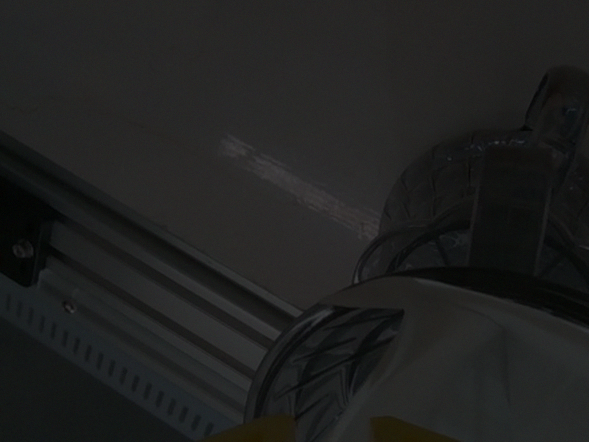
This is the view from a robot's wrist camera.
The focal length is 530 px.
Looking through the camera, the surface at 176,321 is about 14.1 inches away.
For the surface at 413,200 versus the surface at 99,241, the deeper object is the surface at 99,241.
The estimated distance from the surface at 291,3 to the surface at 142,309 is 8.8 inches.
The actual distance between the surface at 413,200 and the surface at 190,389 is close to 9.2 inches.
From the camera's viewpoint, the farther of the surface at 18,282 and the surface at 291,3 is the surface at 18,282.
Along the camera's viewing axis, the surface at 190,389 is 14.7 inches out.
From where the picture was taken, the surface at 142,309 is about 14.5 inches away.
